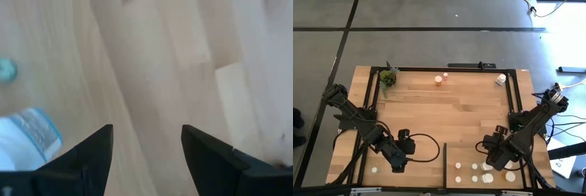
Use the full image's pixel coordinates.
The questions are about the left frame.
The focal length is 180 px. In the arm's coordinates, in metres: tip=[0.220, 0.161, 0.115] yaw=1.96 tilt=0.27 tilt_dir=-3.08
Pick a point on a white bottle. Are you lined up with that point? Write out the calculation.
White bottle: pixel (7, 146)
Spot straight below the gripper: (134, 105)
Error right in the image ~ -0.084 m
Error up in the image ~ -0.007 m
Image right, in the arm's axes = (cos(yaw), sin(yaw)) = (cos(1.96), sin(1.96)) = (-0.379, 0.925)
Image up, in the arm's axes = (-sin(yaw), cos(yaw)) = (-0.925, -0.379)
Move = error right * image right + error up * image up = -0.084 * (-0.379, 0.925) + (-0.007) * (-0.925, -0.379) = (0.038, -0.075) m
New position = tip + move = (0.220, 0.161) + (0.038, -0.075) = (0.258, 0.086) m
Distance to move = sqrt(0.038**2 + (-0.075)**2) = 0.084 m
Lined up (within 0.02 m)? 0.084 >= 0.02, so no
